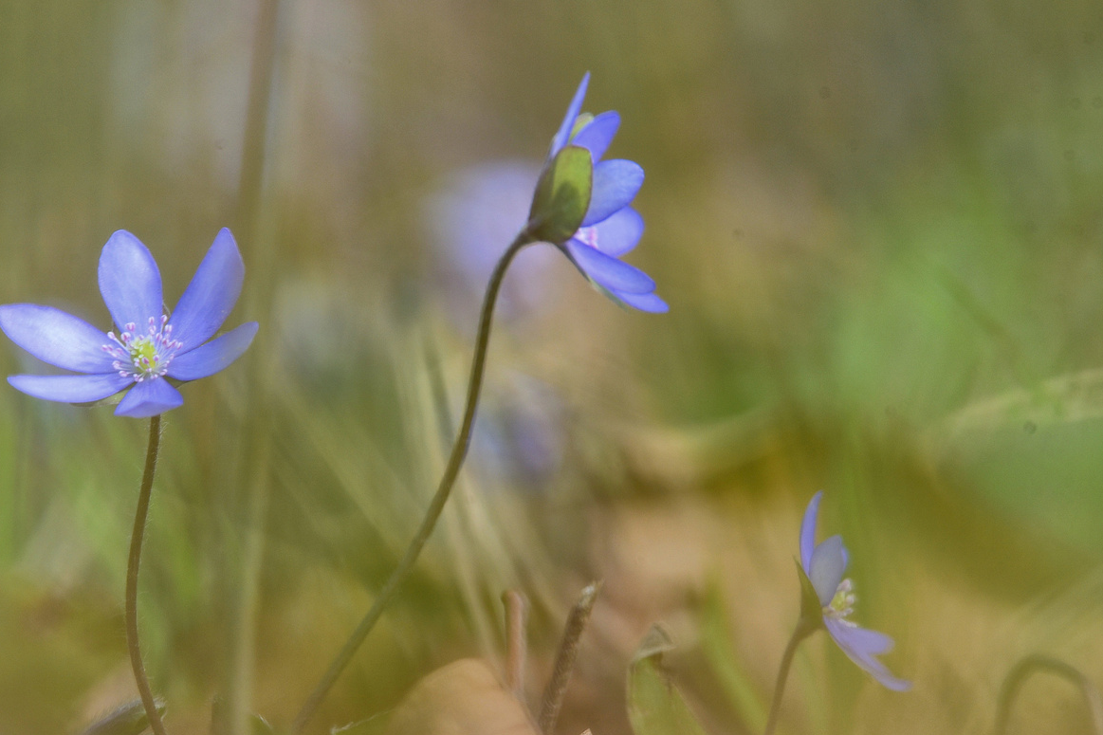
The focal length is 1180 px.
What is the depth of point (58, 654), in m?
0.152
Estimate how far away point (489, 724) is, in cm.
11.8
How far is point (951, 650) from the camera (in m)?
0.172
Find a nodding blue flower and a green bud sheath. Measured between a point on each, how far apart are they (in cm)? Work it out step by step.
Nodding blue flower: at (133, 333), depth ≈ 12.6 cm
Green bud sheath: at (561, 196), depth ≈ 11.7 cm
Difference across the image ≈ 4.6 cm
Depth difference = 12.6 − 11.7 = 0.9 cm
Straight-line distance = √(difference across the image² + depth difference²) = √(4.6² + 0.9²) = 4.7 cm
